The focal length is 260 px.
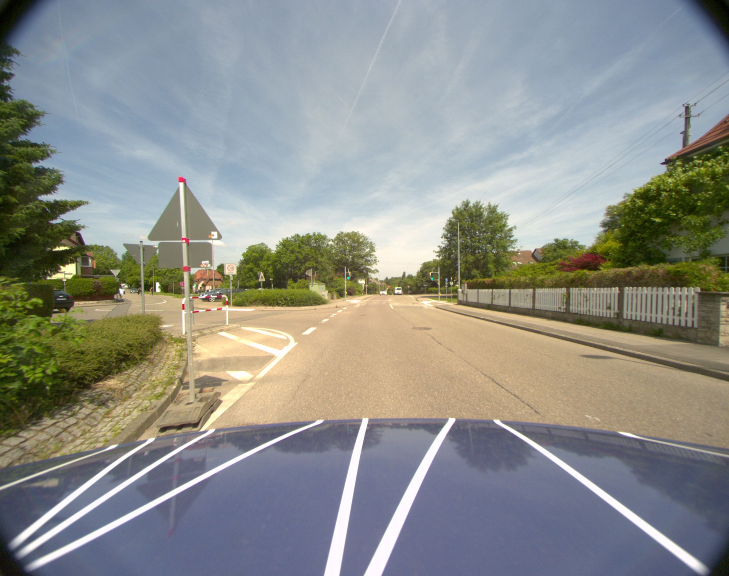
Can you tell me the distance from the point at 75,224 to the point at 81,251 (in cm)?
92

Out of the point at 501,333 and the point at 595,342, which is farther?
the point at 501,333

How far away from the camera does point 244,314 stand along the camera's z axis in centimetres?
1718

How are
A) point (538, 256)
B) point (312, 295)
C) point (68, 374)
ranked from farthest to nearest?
1. point (538, 256)
2. point (312, 295)
3. point (68, 374)

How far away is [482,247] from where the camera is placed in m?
39.6

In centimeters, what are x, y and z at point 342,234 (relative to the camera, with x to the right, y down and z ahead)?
(-600, -1455, 6674)

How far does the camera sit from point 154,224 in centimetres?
311

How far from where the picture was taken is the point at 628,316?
8080 mm

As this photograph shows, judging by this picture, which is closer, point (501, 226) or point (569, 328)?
point (569, 328)

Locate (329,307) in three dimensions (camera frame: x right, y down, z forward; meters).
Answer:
(-3.14, 1.45, 21.96)

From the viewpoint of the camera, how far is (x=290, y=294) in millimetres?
21322

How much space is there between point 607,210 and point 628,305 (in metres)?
15.0

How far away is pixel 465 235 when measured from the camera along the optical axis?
37.5 metres

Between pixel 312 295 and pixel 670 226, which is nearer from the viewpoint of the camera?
pixel 670 226

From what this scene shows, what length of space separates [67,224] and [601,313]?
17.7 metres

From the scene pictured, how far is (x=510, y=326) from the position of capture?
35.9 feet

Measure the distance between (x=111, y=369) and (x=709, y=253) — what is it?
14812mm

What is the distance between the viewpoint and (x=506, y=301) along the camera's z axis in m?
15.5

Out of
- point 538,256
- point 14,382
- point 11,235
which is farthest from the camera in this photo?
point 538,256

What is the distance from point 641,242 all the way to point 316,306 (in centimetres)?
2016

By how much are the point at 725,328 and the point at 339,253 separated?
58.3 m

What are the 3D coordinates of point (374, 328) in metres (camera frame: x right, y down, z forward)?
(0.33, 1.55, 10.54)

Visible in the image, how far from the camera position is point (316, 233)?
2351 inches
